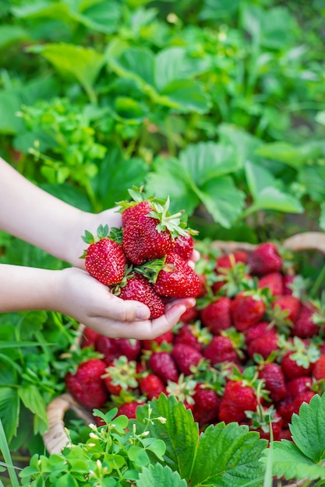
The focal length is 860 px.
distance camera the green leaf seen at (173, 432)
[millimetres] Number only.
745
Can you tell if the strawberry in hand seen at (104, 256) is closer to the camera than the point at (42, 351)?
Yes.
Which of the point at (279, 282) and the strawberry seen at (151, 233) is at the greater distance from the camera?
point at (279, 282)
Depth of the point at (160, 408) from the viewer? [millimetres] Number only.
751
How far away does the point at (287, 391) sit from the point where this was shot? [millimetres] Number only.
859
